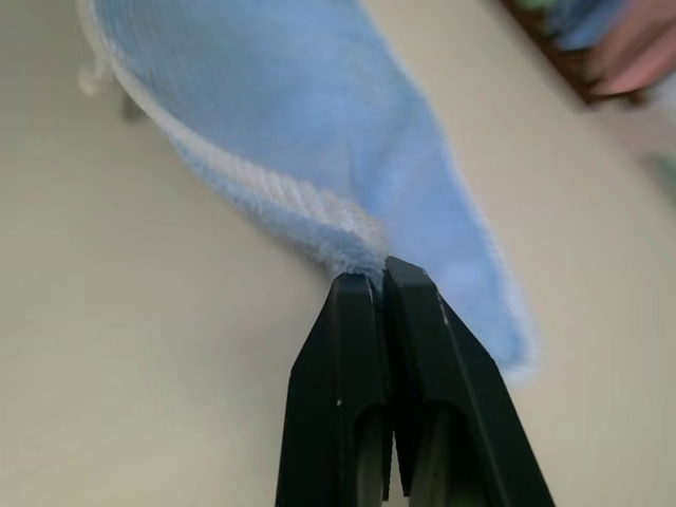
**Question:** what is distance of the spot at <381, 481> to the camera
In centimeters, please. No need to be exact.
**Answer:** approximately 6 centimeters

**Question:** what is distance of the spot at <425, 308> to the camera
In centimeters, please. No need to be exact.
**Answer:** approximately 7 centimeters

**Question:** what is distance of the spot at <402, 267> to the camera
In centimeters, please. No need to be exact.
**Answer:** approximately 8 centimeters

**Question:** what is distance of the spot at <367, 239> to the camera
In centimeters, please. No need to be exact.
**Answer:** approximately 9 centimeters

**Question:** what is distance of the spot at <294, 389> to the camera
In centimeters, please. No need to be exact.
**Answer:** approximately 6 centimeters

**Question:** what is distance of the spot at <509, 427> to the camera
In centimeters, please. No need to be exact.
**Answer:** approximately 6 centimeters

